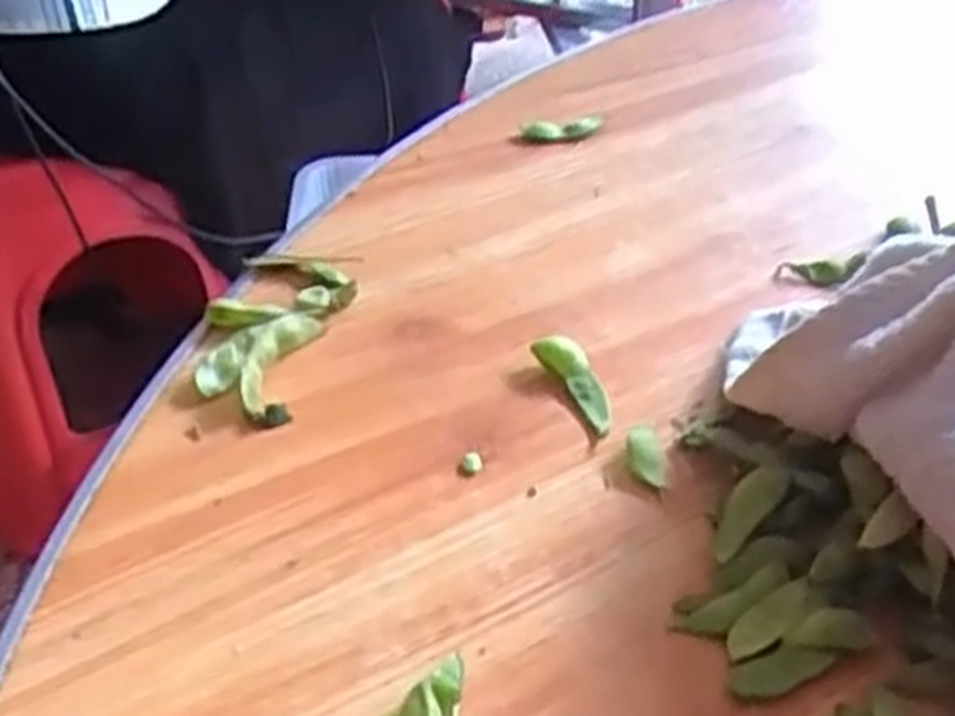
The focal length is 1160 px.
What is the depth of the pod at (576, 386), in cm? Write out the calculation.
Edge pixels: (539, 338), (609, 431)
Real size ≈ 4.2 cm
Size in the image = √((609 − 539)² + (431 − 338)²) = 116 px
Distance = focal length × real size / size in the image = 1160 × 4.2 / 116 = 42.0 cm
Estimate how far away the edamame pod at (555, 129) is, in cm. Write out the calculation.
Edge pixels: (518, 134), (602, 126)
Real size ≈ 4.0 cm
Size in the image = √((602 − 518)² + (134 − 126)²) = 84 px
Distance = focal length × real size / size in the image = 1160 × 4.0 / 84 = 55.2 cm
